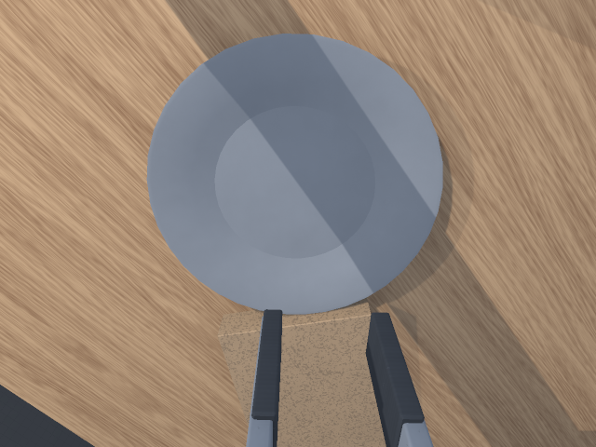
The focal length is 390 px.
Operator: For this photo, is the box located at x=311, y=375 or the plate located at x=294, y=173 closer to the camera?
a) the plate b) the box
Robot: a) the plate
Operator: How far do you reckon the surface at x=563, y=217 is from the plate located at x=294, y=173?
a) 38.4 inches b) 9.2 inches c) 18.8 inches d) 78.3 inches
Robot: b) 9.2 inches
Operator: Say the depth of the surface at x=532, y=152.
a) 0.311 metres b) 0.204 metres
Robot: a) 0.311 metres
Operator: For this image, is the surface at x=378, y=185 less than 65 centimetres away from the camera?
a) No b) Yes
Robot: b) Yes
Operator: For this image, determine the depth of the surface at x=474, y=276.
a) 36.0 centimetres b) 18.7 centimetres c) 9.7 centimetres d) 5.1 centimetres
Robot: a) 36.0 centimetres
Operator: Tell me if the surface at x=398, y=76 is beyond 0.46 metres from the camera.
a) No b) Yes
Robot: a) No
